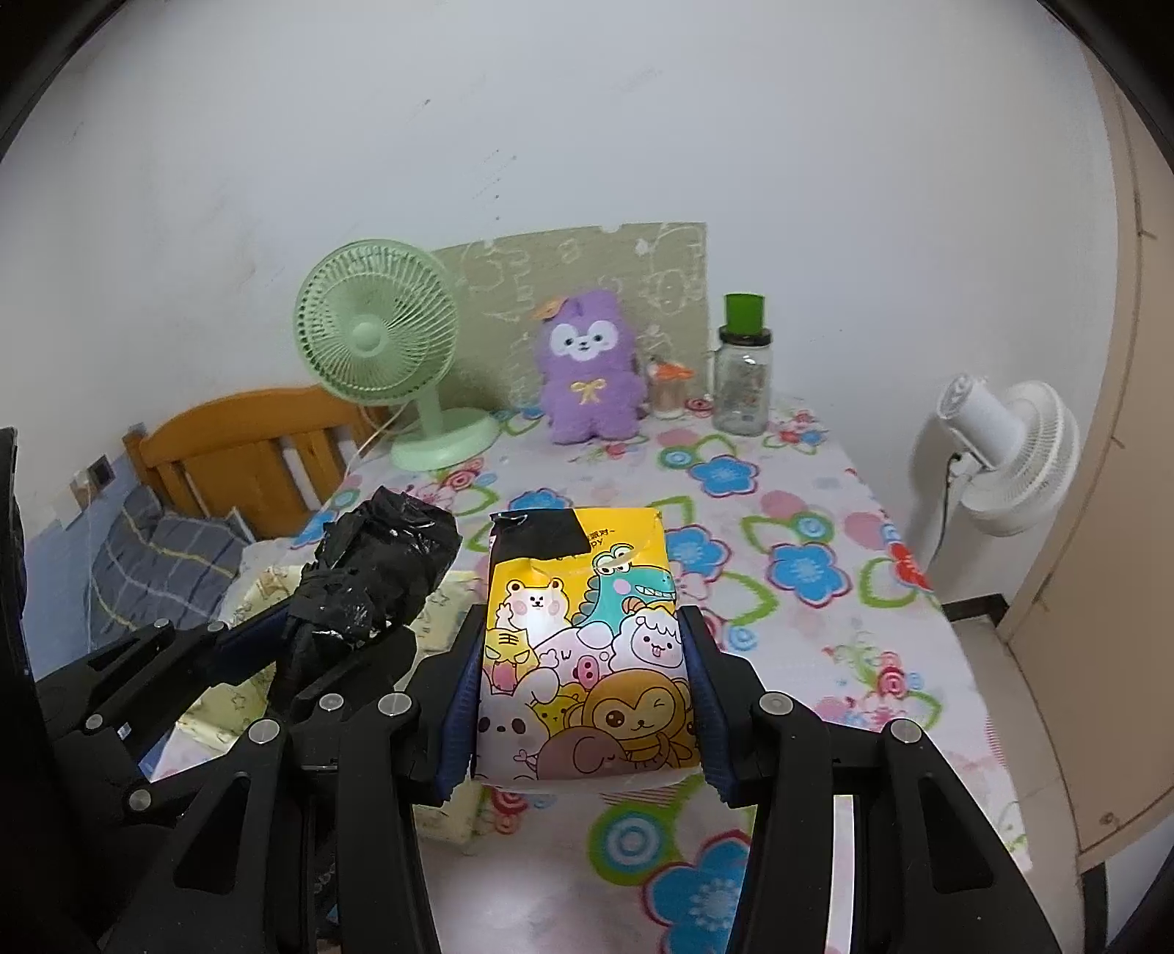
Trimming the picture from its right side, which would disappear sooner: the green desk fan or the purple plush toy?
the purple plush toy
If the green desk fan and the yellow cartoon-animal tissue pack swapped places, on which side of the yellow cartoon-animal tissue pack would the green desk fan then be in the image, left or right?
right
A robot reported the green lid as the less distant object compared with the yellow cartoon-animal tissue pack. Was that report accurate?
no
